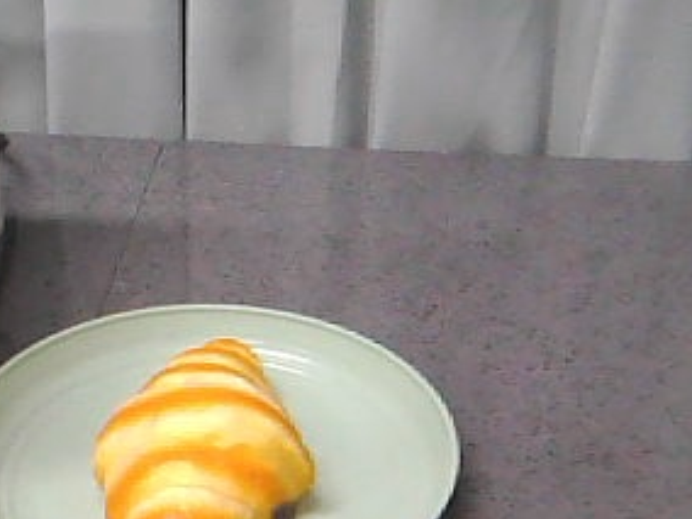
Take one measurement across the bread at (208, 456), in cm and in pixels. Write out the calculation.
Actual size ≈ 7.6 cm
Edges: (104, 514), (286, 415)
Size in the image = √((286 - 104)² + (514 - 415)²) = 207 px
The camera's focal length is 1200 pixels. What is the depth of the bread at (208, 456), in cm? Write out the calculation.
Distance from the camera = focal length × actual size / size in the image = 1200 × 7.6 / 207 = 44.1 cm
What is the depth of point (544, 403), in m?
0.54
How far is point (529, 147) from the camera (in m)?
0.79
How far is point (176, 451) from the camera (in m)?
0.43
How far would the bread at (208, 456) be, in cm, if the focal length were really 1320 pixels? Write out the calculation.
Distance from the camera = focal length × actual size / size in the image = 1320 × 7.6 / 207 = 48.5 cm
